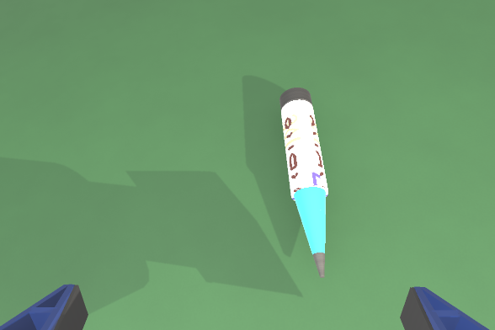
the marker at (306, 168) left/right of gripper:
Right
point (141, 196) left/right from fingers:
2.3 inches left
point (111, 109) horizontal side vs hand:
Left
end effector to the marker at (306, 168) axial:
2.9 inches
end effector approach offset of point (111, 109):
6.1 inches
